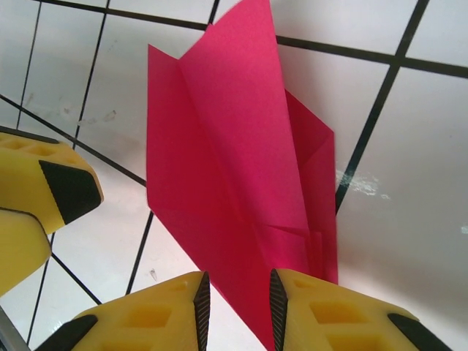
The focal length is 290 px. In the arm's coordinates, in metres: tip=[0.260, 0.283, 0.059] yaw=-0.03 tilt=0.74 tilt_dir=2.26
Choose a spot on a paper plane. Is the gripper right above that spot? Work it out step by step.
Paper plane: pixel (234, 168)
Where the gripper would land: (285, 261)
Offset right in the picture: about -0.023 m
Offset up in the picture: about 0.041 m
Picture right, in the arm's axes = (cos(yaw), sin(yaw)) = (cos(-0.03), sin(-0.03)) = (1.000, -0.030)
Picture up, in the arm's axes = (-sin(yaw), cos(yaw)) = (0.030, 1.000)
Move = offset right * picture right + offset up * picture up = -0.023 * (1.000, -0.030) + 0.041 * (0.030, 1.000) = (-0.022, 0.042) m
New position = tip + move = (0.260, 0.283) + (-0.022, 0.042) = (0.238, 0.325) m
Length of the move = sqrt((-0.022)^2 + 0.042^2) = 0.047 m
Lined up (within 0.02 m)? 0.047 >= 0.02, so no
